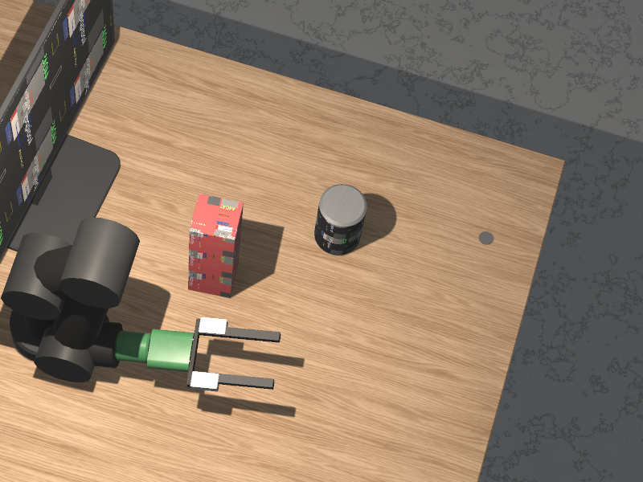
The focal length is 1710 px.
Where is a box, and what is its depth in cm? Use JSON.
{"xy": [215, 245], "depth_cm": 250.9}
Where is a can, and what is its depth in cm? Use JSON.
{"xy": [340, 219], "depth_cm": 261.9}
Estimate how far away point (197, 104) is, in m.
2.816
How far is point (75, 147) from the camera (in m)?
2.751
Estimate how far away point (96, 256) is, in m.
2.313
